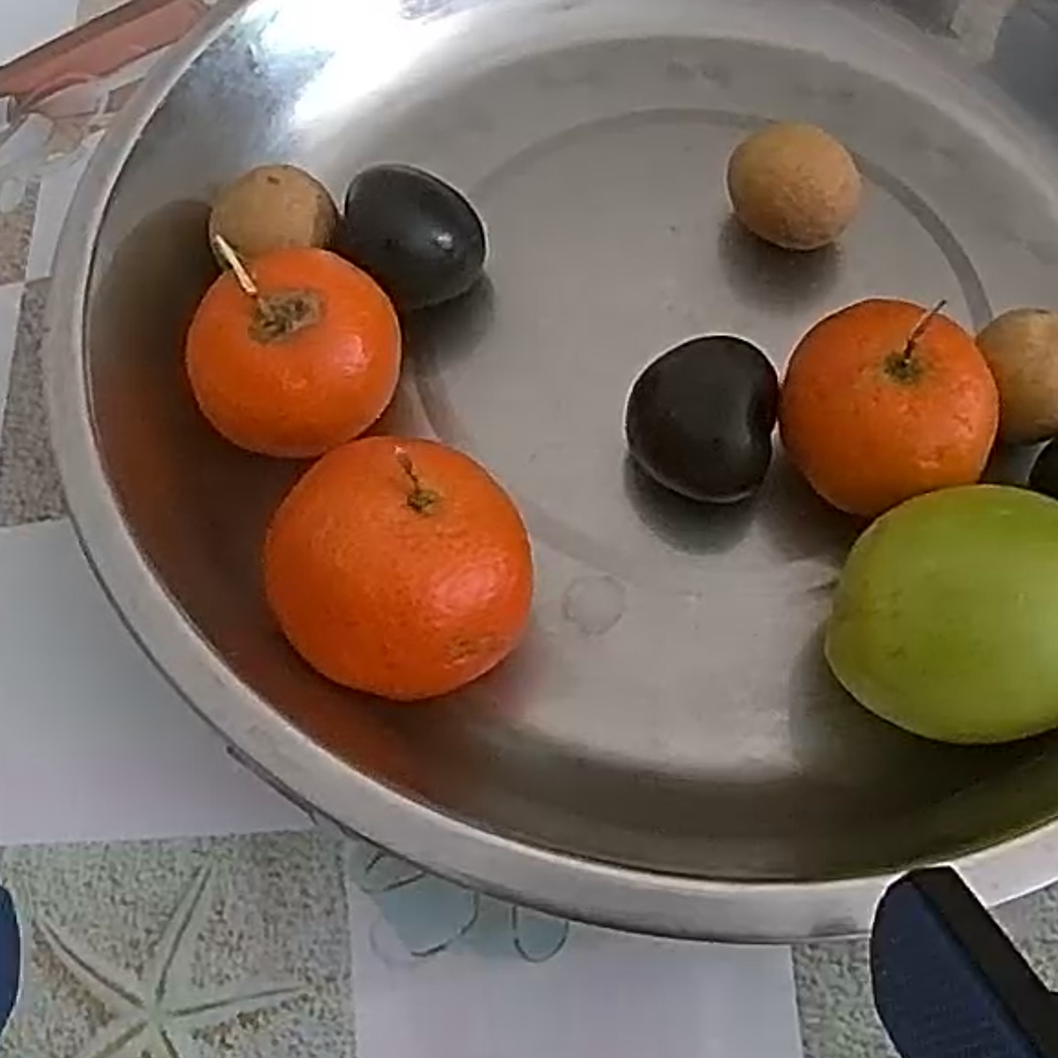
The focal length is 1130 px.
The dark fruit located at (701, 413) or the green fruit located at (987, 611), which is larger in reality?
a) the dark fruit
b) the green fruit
b
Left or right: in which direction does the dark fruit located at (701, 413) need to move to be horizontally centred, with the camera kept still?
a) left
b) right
a
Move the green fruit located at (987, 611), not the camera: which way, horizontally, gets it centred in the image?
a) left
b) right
a
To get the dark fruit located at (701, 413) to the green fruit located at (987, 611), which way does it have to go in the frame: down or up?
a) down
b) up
a
